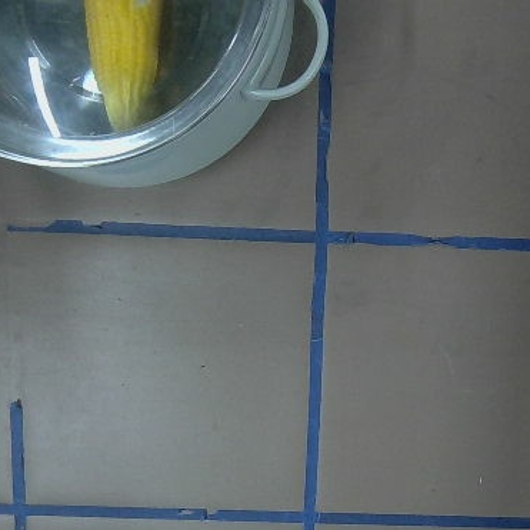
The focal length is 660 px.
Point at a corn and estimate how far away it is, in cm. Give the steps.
Pixel: (123, 27)
Edge pixels: (93, 65), (157, 65)
Apparent span = 157 - 93 = 64 px
Actual span: about 4.1 cm
Depth = focal length * actual span / apparent span = 660 * 4.1 / 64 = 42.3 cm
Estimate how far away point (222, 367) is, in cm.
54.7
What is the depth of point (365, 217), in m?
0.53
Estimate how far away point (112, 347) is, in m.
0.54
